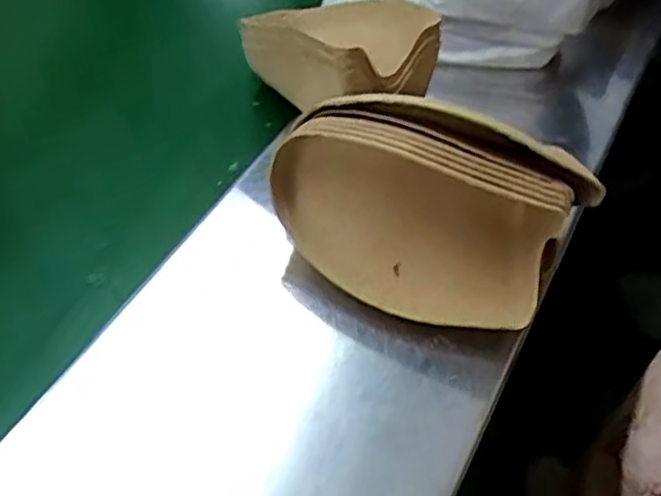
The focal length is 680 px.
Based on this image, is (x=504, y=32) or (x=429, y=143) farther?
(x=504, y=32)

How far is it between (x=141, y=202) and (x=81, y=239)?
0.057 m

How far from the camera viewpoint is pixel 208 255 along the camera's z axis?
0.508 meters

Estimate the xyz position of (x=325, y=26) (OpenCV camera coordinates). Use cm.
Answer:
(-0.4, -18.2, 55.8)

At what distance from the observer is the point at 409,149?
399 mm

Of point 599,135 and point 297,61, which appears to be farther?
point 599,135

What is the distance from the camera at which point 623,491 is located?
655 mm

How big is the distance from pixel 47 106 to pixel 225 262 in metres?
1.045

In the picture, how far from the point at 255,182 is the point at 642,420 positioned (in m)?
0.452

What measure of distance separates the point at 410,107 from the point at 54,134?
1253 millimetres

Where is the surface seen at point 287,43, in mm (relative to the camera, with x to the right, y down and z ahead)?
(-31, -147, 490)

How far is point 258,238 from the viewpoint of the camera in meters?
0.535

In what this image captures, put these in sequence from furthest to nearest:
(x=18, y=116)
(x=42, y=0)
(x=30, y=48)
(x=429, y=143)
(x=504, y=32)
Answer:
1. (x=18, y=116)
2. (x=30, y=48)
3. (x=42, y=0)
4. (x=504, y=32)
5. (x=429, y=143)

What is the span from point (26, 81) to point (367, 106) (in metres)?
1.029

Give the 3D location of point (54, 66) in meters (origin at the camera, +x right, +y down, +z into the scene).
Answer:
(-0.507, -0.334, 1.248)

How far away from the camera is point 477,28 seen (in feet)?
1.840

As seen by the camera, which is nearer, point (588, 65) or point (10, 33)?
point (588, 65)

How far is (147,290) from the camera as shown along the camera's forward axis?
46.6 cm

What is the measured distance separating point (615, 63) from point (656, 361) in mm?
306

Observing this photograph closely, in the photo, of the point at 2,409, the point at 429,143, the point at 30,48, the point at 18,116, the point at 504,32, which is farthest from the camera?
the point at 18,116

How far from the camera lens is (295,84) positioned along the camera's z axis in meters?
0.518

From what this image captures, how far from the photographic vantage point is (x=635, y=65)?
1.947 ft

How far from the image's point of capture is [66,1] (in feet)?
3.416
